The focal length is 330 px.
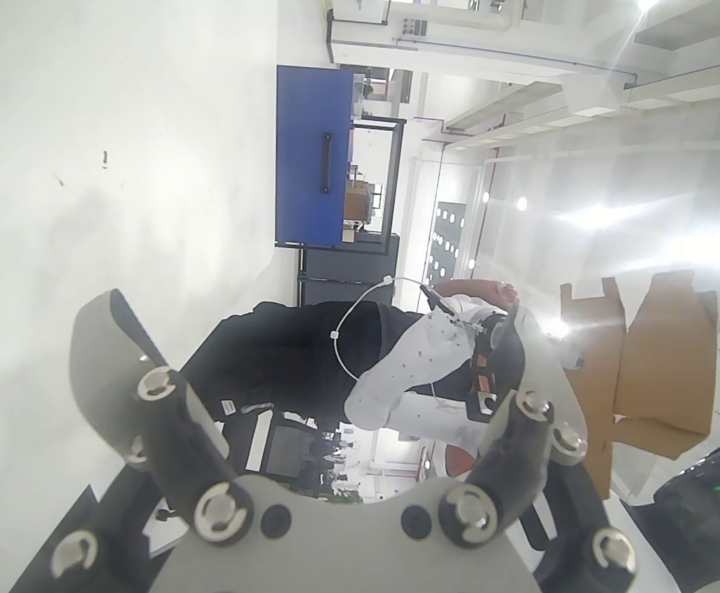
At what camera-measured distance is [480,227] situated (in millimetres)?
7308

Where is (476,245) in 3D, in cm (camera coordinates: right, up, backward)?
(255.9, 111.9, -733.3)

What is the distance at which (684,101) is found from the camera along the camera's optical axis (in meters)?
4.22

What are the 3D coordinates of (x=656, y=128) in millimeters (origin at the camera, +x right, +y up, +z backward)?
(4284, 2418, -4562)

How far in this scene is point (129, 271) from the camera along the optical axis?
24.6 centimetres

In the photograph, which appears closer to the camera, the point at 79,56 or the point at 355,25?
the point at 79,56

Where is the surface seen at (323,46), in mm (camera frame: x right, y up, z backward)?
(-592, 4055, -5180)

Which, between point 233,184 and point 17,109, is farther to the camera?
point 233,184

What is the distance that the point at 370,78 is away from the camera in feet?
20.86

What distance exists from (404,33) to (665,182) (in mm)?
4426

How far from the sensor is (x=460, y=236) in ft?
23.93

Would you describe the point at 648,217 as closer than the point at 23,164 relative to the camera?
No

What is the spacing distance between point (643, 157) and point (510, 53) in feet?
8.32

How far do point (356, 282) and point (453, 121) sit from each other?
192.41 inches

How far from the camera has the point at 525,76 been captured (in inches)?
206.16

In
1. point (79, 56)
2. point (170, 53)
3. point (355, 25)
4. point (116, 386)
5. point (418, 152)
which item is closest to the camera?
point (116, 386)

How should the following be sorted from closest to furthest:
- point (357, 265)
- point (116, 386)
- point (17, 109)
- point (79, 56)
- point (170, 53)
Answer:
1. point (116, 386)
2. point (17, 109)
3. point (79, 56)
4. point (170, 53)
5. point (357, 265)

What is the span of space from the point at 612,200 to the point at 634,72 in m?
1.90

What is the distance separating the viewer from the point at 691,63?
4.01 meters

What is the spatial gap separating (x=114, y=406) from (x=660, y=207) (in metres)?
6.21

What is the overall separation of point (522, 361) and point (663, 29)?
6.61 m

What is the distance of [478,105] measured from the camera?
6458mm

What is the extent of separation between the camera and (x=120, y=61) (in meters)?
0.21
